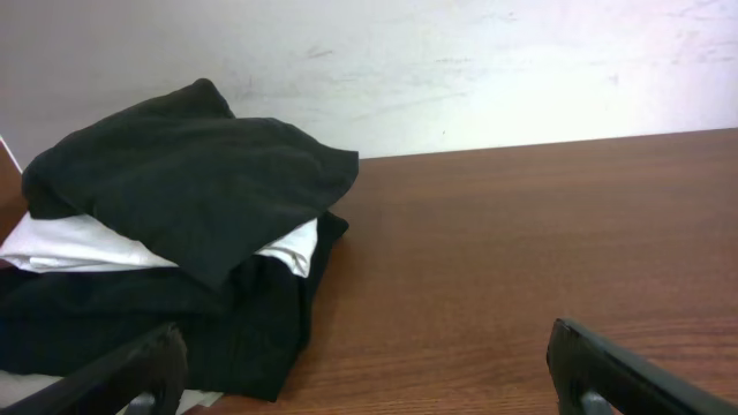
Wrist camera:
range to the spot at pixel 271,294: 11.1 inches.
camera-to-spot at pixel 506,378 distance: 10.4 inches.
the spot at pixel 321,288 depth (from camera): 14.1 inches.
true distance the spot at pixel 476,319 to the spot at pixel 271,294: 6.6 inches.
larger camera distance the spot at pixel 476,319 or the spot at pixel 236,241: The spot at pixel 476,319.
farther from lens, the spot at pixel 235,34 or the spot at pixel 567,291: The spot at pixel 235,34.
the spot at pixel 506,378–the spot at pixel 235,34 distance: 21.1 inches.
